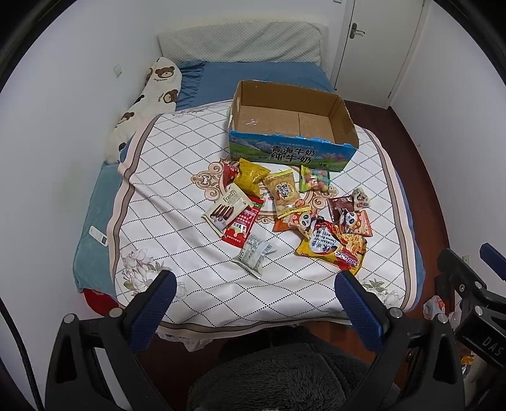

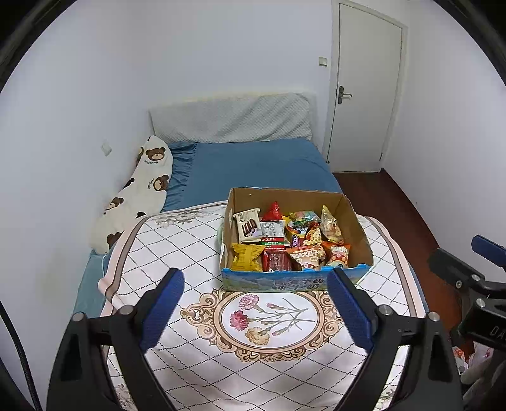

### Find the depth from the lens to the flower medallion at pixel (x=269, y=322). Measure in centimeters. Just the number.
37.5

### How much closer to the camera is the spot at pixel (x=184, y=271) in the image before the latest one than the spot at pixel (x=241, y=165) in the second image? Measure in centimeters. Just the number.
102.7

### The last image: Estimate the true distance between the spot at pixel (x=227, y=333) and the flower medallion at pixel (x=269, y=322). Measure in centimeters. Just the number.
9.4

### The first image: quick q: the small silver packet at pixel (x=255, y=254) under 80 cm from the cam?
yes

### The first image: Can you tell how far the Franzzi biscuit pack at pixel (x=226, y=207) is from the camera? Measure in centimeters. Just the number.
44.9

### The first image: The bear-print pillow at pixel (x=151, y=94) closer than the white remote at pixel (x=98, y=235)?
no

